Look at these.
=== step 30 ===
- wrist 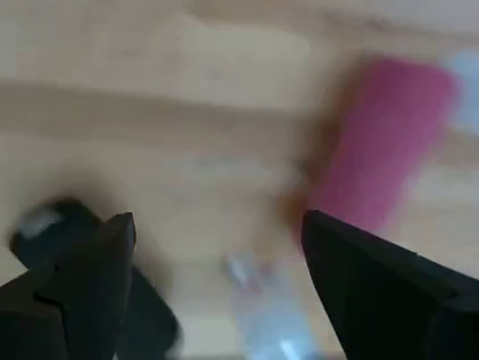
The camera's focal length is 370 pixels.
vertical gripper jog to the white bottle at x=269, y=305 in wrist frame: 129mm down
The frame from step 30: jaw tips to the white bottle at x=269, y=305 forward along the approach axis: 110mm
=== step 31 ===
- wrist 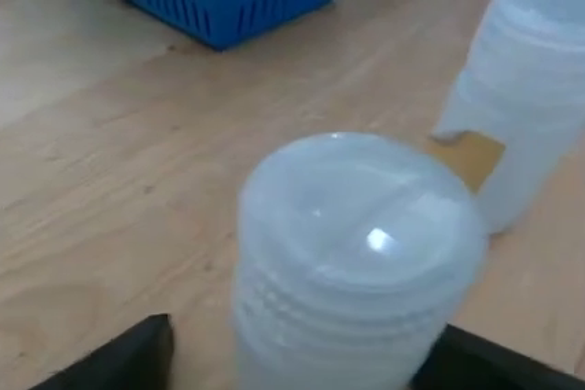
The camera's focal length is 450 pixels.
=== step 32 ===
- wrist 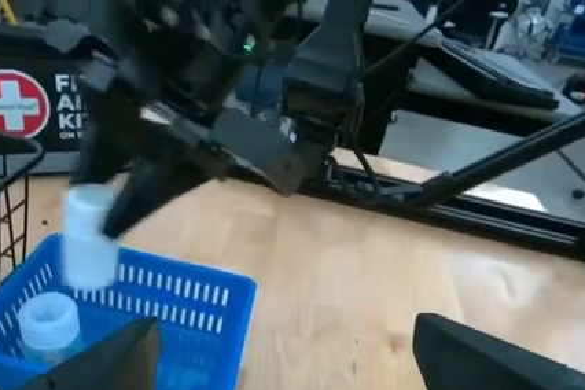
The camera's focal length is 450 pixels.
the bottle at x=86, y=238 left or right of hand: Left
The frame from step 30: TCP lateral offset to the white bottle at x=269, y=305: 48mm to the right
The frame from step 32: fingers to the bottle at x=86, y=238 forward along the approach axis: 139mm
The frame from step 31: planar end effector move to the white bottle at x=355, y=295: 4mm to the right, 30mm up
